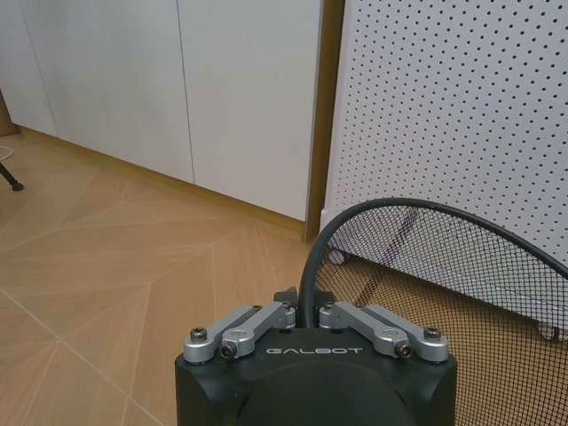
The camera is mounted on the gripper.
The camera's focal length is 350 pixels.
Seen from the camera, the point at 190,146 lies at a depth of 103.0 centimetres.
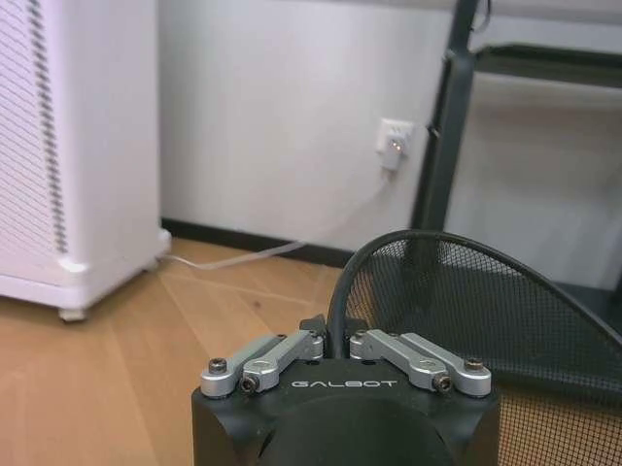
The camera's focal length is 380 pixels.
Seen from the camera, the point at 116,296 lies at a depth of 84.8 centimetres.
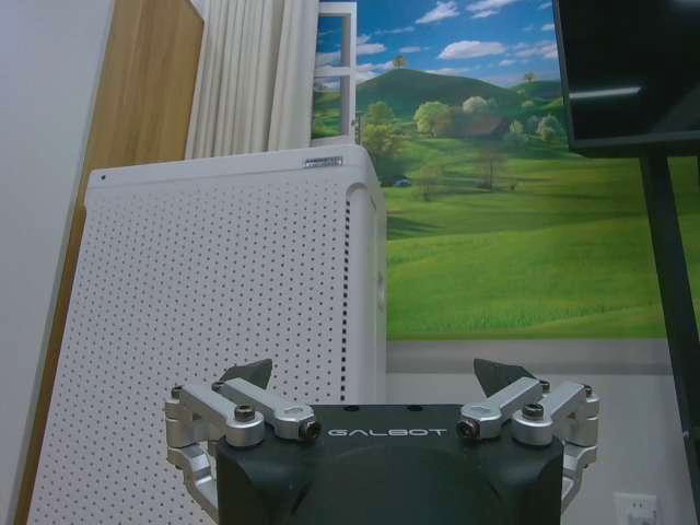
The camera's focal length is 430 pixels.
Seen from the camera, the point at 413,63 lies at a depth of 134.5 centimetres.
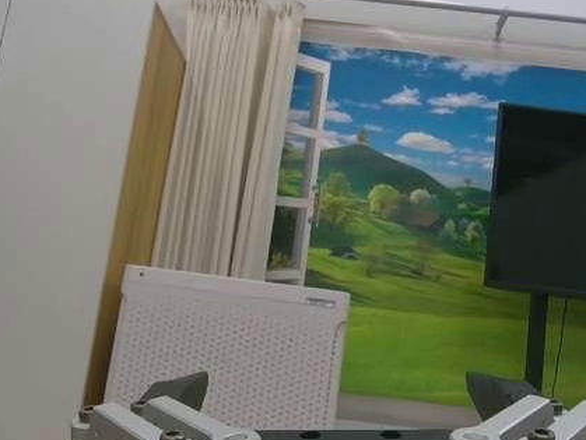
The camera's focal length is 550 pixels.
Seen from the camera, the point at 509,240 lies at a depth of 157.4 centimetres.
